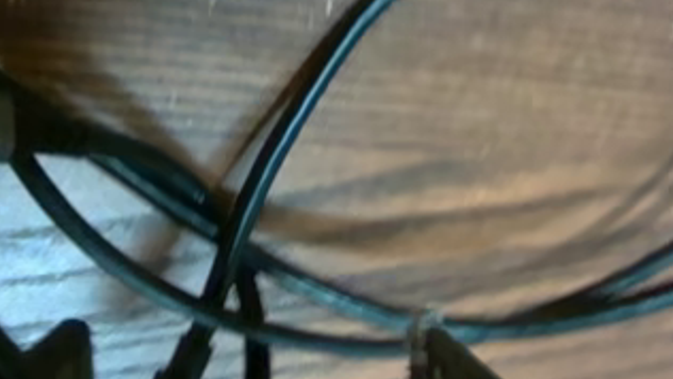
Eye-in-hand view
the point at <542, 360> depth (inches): 7.4
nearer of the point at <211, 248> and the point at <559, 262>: point at <211, 248>
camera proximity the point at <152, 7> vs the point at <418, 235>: point at <152, 7>
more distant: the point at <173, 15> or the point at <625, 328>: point at <625, 328>
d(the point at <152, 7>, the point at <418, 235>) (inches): 3.0
